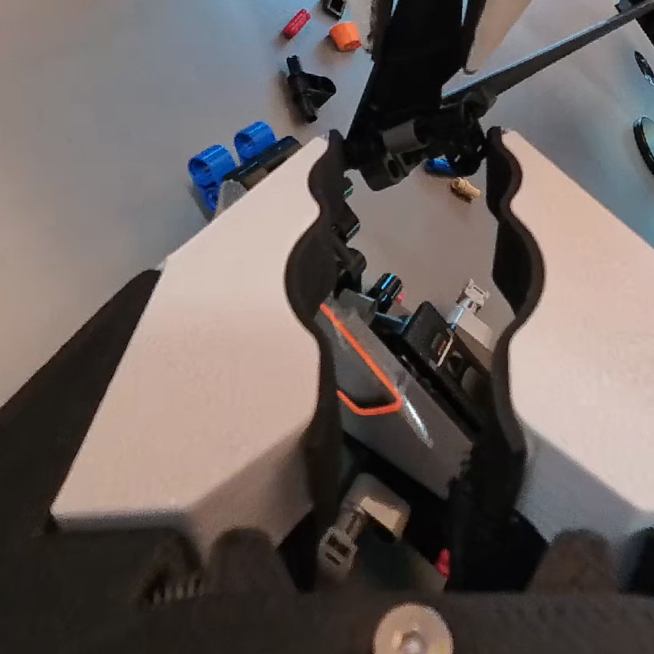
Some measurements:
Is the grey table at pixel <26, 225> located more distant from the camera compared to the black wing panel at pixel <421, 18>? yes
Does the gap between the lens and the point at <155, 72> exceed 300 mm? no
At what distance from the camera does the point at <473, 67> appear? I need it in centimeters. 11.7 cm
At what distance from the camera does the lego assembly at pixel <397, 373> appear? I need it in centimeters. 15.0 cm
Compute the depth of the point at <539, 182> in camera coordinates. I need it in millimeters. 105 mm
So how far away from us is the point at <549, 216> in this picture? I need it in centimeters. 9.8 cm
